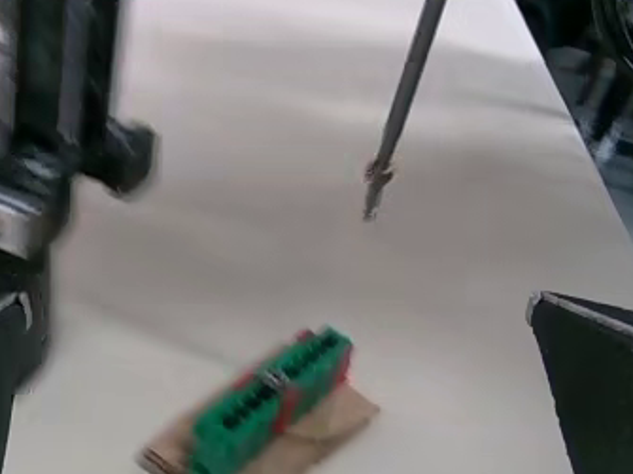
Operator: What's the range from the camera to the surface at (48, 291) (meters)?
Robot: 0.156 m
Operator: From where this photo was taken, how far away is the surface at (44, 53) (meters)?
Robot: 0.117 m
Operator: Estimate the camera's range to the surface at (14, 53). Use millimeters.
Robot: 117 mm
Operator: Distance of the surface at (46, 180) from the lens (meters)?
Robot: 0.121 m
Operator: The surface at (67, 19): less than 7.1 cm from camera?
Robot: no
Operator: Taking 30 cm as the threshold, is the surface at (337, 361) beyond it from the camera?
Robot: no
